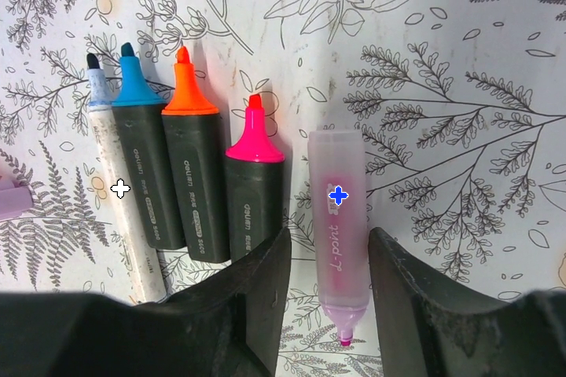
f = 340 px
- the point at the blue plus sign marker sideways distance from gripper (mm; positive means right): 4
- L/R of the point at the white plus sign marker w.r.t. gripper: left
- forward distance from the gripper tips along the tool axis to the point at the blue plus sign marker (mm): 6
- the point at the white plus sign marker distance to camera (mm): 171
